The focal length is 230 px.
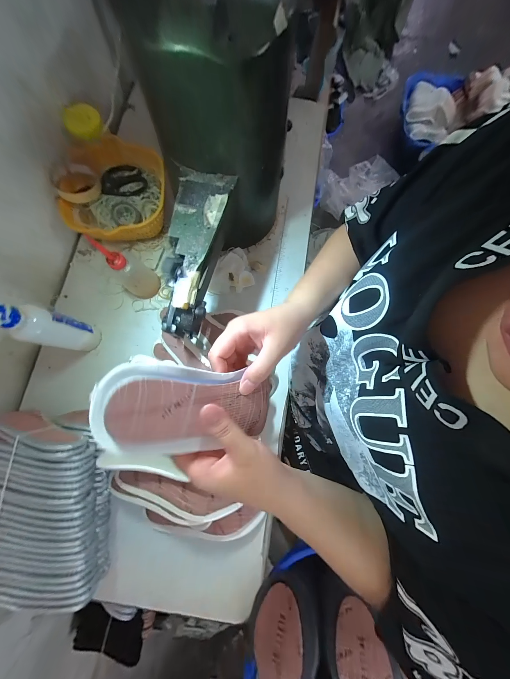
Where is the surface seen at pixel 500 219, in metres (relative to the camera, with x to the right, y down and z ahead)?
(0.167, -0.082, 0.153)

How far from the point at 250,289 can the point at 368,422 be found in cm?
37.6

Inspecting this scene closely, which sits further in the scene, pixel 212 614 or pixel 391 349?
pixel 212 614

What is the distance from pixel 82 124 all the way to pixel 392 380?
0.677 meters

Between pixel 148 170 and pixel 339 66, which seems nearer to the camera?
pixel 148 170

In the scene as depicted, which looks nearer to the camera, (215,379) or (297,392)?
(215,379)

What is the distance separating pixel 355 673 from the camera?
337 mm

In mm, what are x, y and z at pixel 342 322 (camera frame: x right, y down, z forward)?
(97, -19, 248)

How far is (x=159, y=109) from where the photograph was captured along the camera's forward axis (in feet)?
0.996

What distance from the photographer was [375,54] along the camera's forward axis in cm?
134.9

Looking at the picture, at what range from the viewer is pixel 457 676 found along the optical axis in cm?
19.8

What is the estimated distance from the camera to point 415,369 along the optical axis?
18.1 centimetres

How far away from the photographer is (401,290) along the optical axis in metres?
0.196

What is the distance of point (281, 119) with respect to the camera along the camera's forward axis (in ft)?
1.147

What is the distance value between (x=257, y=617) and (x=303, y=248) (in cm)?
71.3

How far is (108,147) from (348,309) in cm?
59.4

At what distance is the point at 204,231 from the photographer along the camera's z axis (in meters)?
0.330

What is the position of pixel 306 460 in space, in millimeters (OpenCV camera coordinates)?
(111, 262, 488)

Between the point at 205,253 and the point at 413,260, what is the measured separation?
0.253 meters

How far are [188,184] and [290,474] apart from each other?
41.6cm

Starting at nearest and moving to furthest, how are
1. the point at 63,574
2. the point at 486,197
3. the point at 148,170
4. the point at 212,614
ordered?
the point at 486,197 < the point at 63,574 < the point at 212,614 < the point at 148,170

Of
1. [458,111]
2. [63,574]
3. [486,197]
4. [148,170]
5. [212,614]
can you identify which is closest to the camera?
[486,197]

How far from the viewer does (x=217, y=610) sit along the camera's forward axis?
395mm
